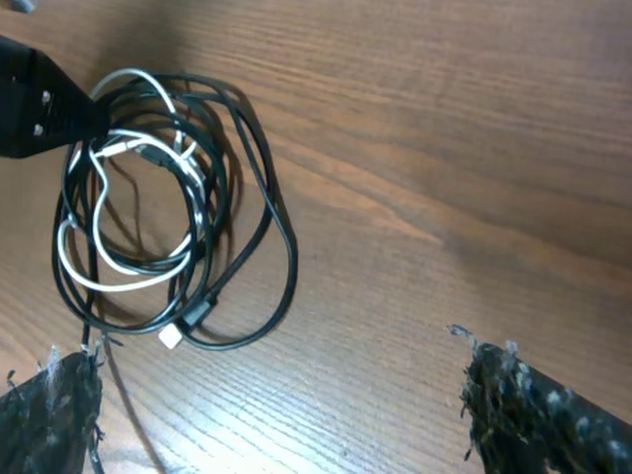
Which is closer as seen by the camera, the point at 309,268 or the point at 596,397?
the point at 596,397

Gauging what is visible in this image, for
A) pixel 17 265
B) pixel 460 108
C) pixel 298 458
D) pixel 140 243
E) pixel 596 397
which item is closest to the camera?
pixel 596 397

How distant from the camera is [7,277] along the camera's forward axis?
0.335m

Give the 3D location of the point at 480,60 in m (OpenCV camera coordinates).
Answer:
(0.103, -0.111, 0.291)

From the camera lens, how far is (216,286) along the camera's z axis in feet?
0.949

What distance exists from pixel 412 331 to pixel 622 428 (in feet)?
0.660

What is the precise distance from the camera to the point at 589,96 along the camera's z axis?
27.1cm

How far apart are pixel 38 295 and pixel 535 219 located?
13.53 inches

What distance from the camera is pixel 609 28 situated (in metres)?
0.279

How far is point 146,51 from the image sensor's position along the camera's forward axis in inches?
14.09

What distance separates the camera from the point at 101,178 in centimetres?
33.5

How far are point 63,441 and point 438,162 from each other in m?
0.248

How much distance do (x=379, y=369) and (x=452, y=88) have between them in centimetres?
17.9

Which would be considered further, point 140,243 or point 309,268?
point 140,243

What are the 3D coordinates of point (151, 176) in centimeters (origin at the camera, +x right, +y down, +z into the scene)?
(-12.3, -4.5, 32.7)

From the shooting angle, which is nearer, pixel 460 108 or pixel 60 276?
pixel 460 108

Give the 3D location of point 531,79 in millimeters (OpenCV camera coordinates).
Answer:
(129, -95, 281)

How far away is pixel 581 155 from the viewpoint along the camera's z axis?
26.4 cm

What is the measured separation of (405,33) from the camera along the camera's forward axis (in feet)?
1.010

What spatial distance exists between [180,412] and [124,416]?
0.042 m

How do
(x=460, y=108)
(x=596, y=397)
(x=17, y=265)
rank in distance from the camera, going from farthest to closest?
(x=17, y=265)
(x=460, y=108)
(x=596, y=397)

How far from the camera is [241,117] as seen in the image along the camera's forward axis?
317 millimetres

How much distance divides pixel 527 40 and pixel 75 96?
0.932 ft
